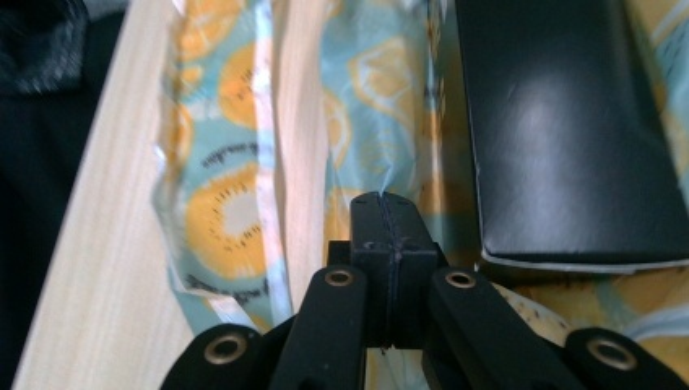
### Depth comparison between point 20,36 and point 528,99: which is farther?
Point 20,36 is farther.

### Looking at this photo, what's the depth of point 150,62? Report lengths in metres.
0.173 meters.

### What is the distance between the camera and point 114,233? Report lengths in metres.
0.144 meters.

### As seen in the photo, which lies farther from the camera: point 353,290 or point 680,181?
Point 680,181 is deeper.

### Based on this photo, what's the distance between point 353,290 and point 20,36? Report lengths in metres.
My estimate is 0.306 meters.

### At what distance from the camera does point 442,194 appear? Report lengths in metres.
0.117 meters from the camera.

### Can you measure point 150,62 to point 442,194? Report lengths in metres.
Around 0.154 meters, point to point.

